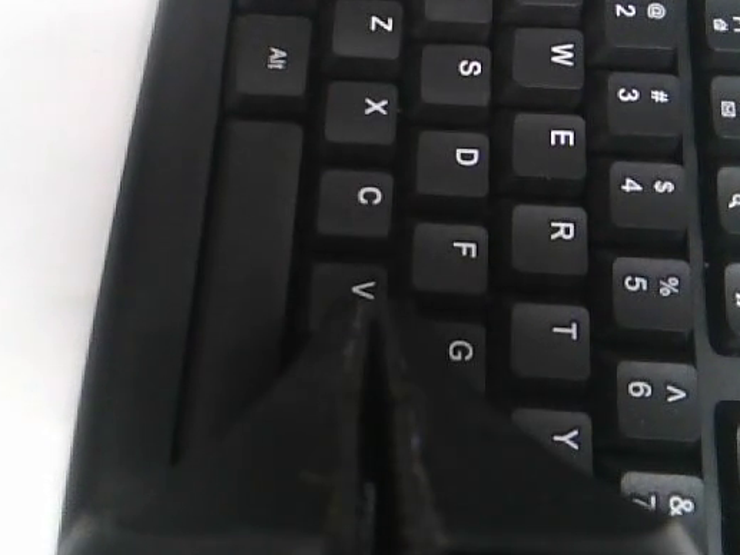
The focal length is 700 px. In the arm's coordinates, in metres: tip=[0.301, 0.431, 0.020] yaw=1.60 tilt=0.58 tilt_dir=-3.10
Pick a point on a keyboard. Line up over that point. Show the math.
Keyboard: pixel (513, 103)
Going straight down, the gripper lands at: (371, 383)
Gap right in the image ≈ 0.029 m
Gap up in the image ≈ 0.056 m
Image right, in the arm's axes = (cos(yaw), sin(yaw)) = (cos(1.60), sin(1.60)) = (-0.029, 1.000)
Image up, in the arm's axes = (-sin(yaw), cos(yaw)) = (-1.000, -0.029)
Move = gap right · image right + gap up · image up = 0.029 · (-0.029, 1.000) + 0.056 · (-1.000, -0.029) = (-0.057, 0.027) m
Goal = tip + move = (0.301, 0.431) + (-0.057, 0.027) = (0.244, 0.458) m
Distance to move = √((-0.057)² + 0.027²) = 0.063 m
Already lined up (within 0.02 m)? 0.063 ≥ 0.02, so no
